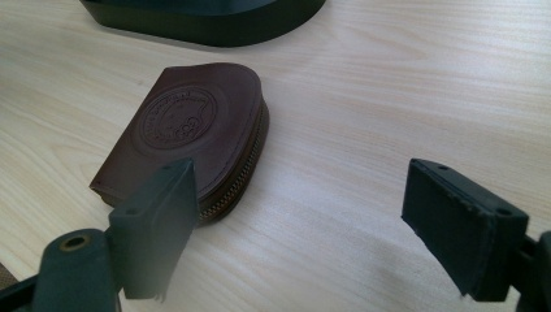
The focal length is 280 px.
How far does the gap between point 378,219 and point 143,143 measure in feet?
0.442

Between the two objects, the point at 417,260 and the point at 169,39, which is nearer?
the point at 417,260

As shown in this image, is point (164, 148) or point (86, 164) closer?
point (164, 148)

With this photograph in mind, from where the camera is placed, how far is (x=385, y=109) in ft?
0.576

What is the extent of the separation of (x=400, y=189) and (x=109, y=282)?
13.6 centimetres

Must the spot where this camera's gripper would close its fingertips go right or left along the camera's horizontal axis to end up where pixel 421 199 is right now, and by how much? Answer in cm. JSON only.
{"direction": "right", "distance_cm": 3.6}

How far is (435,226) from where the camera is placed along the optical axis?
0.262 feet

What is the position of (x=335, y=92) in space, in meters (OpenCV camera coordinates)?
(0.041, -0.042, 0.191)

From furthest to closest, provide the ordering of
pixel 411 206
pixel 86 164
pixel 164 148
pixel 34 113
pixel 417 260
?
pixel 34 113, pixel 86 164, pixel 164 148, pixel 417 260, pixel 411 206

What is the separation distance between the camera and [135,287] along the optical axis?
6.8 cm

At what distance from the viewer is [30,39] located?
12.70 inches

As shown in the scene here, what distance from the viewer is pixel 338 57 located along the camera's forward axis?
208 mm

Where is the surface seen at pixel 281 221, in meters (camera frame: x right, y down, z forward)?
(0.003, 0.035, 0.150)

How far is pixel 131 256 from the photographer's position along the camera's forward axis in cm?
6.5

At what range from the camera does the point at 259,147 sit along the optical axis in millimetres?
169

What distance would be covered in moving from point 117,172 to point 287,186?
9.5 cm

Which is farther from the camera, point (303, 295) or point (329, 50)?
point (329, 50)

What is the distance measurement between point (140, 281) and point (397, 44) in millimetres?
213

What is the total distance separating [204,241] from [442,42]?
20.4cm

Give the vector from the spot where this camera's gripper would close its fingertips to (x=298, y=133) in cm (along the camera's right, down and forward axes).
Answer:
(0.6, -2.1, 6.6)

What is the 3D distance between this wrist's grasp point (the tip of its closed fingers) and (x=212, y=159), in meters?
0.054

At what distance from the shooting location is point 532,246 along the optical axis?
6.3 centimetres

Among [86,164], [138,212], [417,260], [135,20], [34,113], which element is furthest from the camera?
[135,20]

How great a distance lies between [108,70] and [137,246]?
24.8 centimetres

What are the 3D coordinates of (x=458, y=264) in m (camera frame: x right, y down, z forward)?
(0.047, 0.028, 0.072)

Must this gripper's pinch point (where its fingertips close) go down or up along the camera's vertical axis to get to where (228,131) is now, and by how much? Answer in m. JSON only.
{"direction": "up", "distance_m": 0.020}

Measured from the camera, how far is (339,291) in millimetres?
127
